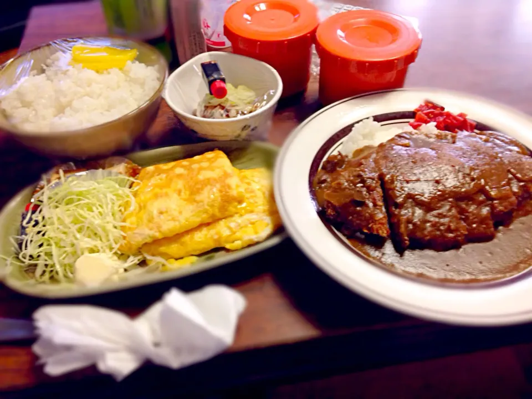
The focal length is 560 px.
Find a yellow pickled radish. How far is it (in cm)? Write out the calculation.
Position in the image: (102, 57)
Opposite edges: (72, 56), (136, 57)
Size in the image = sqrt((136 - 72)^2 + (57 - 56)^2) = 64 px
Real size ≈ 5.4 cm
Distance = focal length * real size / size in the image = 560 * 5.4 / 64 = 47.2 cm
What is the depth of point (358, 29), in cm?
50.0
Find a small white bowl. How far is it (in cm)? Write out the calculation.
Position in the image: (234, 75)
Opposite edges: (163, 90), (277, 100)
Size in the image = sqrt((277 - 163)^2 + (100 - 90)^2) = 114 px
Real size ≈ 9.7 cm
Distance = focal length * real size / size in the image = 560 * 9.7 / 114 = 47.6 cm
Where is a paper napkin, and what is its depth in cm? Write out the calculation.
Position in the image: (139, 335)
Opposite edges: (32, 347), (237, 318)
Size in the image = sqrt((237 - 32)^2 + (347 - 318)^2) = 207 px
Real size ≈ 12.4 cm
Distance = focal length * real size / size in the image = 560 * 12.4 / 207 = 33.5 cm
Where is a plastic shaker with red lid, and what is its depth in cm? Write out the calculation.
Position in the image: (364, 53)
Opposite edges: (320, 72), (417, 30)
Size in the image = sqrt((417 - 320)^2 + (72 - 30)^2) = 106 px
Real size ≈ 9.1 cm
Distance = focal length * real size / size in the image = 560 * 9.1 / 106 = 48.1 cm
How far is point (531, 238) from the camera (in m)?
0.41
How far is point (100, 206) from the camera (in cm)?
41.5
